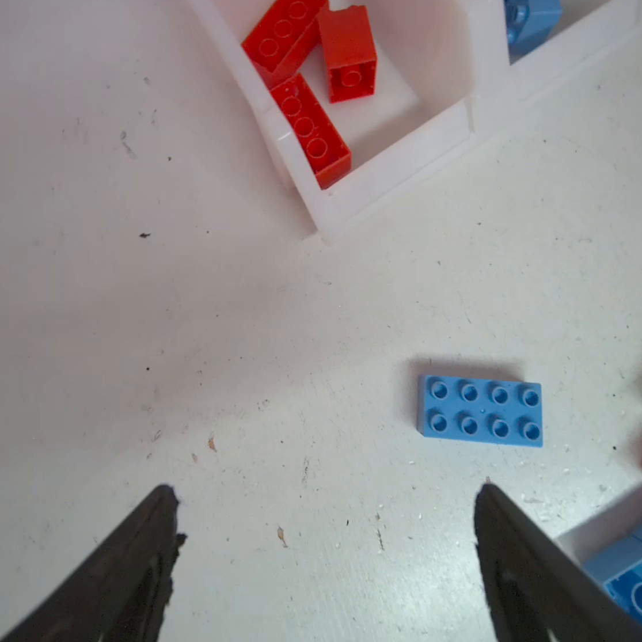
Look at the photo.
Input: If the photo were cut vertically halfway between the blue brick at pixel (481, 410) and the red lego at pixel (343, 26), would the blue brick at pixel (481, 410) be on the left or right piece?
Output: Right.
Input: Would the blue brick at pixel (481, 410) survive a crop that discards the right half of the image?
Output: No.
